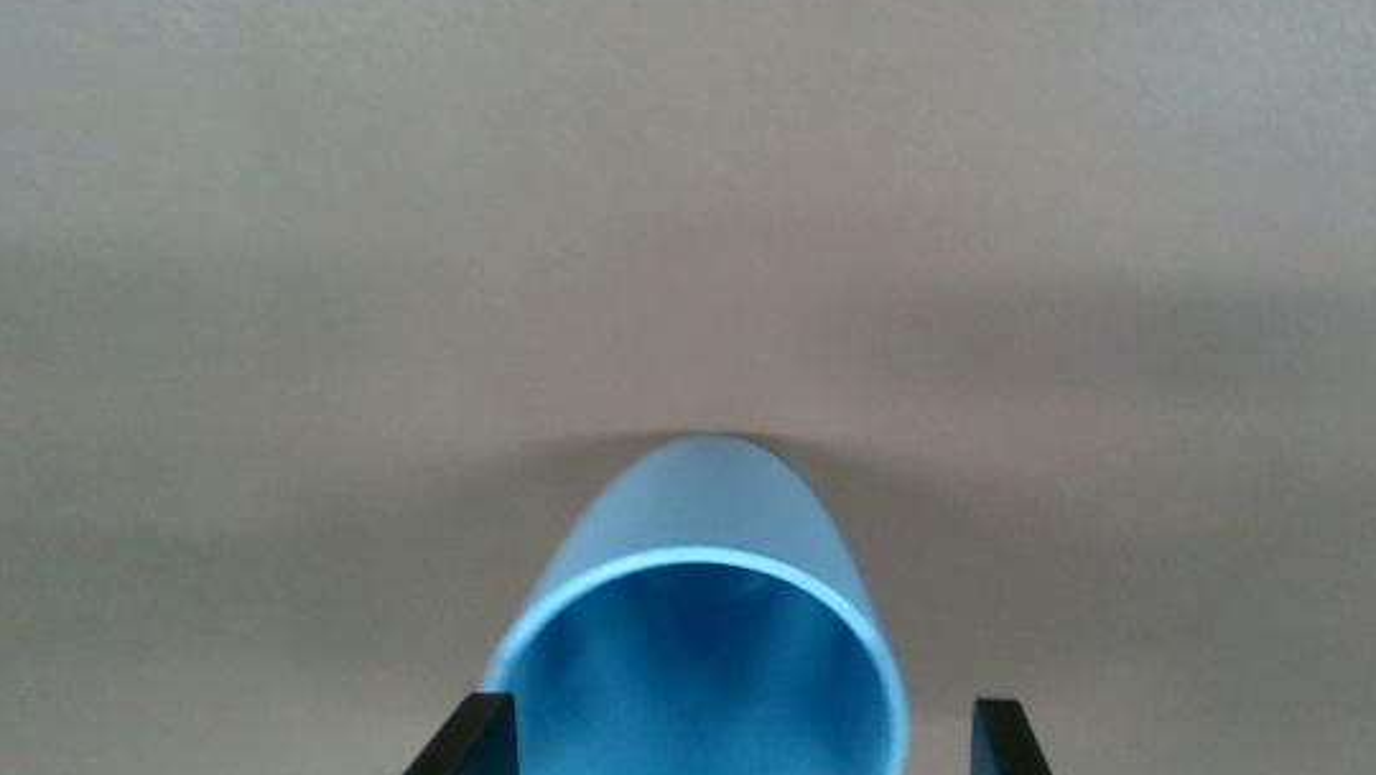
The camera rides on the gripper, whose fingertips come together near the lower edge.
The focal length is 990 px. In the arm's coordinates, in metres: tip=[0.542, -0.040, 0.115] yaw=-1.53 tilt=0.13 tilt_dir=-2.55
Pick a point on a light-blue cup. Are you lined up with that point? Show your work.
Light-blue cup: pixel (699, 669)
Going straight down, the gripper lands at: (745, 495)
Offset right in the picture ≈ -0.014 m
Offset up in the picture ≈ -0.039 m
Picture right, in the arm's axes = (cos(yaw), sin(yaw)) = (cos(-1.53), sin(-1.53)) = (0.041, -0.999)
Picture up, in the arm's axes = (-sin(yaw), cos(yaw)) = (0.999, 0.041)
Move = offset right × picture right + offset up × picture up = -0.014 × (0.041, -0.999) + (-0.039) × (0.999, 0.041) = (-0.040, 0.012) m
Target = tip + move = (0.542, -0.040) + (-0.040, 0.012) = (0.502, -0.028) m
Distance to move = √((-0.040)² + 0.012²) = 0.042 m
Lined up (within 0.02 m)? 0.042 ≥ 0.02, so no
